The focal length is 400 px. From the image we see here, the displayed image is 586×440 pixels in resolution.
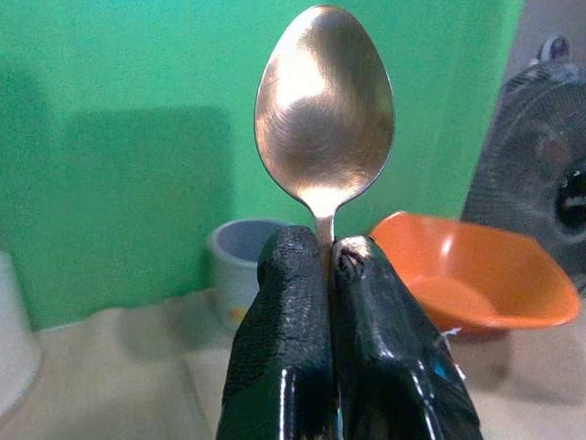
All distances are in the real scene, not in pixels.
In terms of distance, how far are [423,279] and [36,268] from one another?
364 mm

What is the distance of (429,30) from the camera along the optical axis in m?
0.377

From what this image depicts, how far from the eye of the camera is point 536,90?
2.030 ft

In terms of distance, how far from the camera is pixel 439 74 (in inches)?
16.03

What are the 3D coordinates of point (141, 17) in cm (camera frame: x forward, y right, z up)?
(26.2, -10.2, 13.5)

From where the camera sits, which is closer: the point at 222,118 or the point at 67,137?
the point at 67,137

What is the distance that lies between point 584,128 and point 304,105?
0.724 metres

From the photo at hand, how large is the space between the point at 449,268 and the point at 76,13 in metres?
0.410

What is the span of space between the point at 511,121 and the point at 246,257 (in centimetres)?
50.1

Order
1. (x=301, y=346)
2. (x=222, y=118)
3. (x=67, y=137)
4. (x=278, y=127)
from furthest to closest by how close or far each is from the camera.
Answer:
1. (x=222, y=118)
2. (x=67, y=137)
3. (x=278, y=127)
4. (x=301, y=346)

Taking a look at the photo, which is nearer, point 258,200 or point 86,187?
point 86,187

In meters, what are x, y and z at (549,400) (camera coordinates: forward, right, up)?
(0.313, 0.205, -0.144)

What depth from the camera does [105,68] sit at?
0.266 meters

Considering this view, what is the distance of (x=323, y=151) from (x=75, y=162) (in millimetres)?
238

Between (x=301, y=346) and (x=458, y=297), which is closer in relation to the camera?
(x=301, y=346)

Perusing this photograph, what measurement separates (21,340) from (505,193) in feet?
2.218

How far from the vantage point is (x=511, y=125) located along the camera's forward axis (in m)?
0.616

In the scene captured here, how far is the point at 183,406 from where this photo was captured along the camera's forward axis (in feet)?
0.913

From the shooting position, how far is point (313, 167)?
11.3 cm

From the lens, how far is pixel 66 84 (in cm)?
25.9

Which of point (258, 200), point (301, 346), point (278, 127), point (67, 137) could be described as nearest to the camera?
point (301, 346)

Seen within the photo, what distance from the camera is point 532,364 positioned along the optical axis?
0.344 metres

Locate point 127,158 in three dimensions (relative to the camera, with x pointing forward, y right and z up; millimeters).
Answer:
(299, -126, 46)
